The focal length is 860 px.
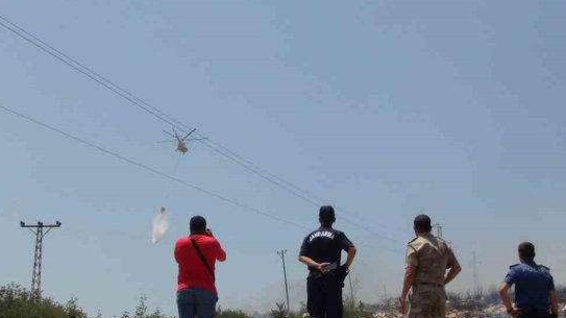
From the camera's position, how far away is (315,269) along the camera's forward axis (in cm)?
1039

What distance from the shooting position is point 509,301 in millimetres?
10618

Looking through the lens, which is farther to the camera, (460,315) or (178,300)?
(460,315)

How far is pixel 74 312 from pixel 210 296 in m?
11.1

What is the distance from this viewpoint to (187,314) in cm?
1140

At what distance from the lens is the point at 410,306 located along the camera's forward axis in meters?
10.1

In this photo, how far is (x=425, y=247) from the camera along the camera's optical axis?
10.00 metres

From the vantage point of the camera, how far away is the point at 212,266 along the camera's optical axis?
11.5 m

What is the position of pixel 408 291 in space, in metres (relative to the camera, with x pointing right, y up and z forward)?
(1.45, -1.54, 10.07)

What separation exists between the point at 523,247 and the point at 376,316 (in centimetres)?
1157

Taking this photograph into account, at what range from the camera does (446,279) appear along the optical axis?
33.6 ft

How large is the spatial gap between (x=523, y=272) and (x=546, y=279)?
0.96 feet

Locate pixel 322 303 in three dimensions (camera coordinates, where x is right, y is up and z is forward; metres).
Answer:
(0.48, -1.75, 10.45)

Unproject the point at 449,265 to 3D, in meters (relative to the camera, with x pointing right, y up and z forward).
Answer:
(1.97, -1.26, 10.31)

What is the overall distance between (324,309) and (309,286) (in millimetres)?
331

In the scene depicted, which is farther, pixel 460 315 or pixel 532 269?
pixel 460 315

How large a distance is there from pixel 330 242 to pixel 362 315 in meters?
8.05

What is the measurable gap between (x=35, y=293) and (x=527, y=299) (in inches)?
705

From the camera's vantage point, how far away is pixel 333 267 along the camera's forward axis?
10.4 meters

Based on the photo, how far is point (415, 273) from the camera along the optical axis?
10.0m
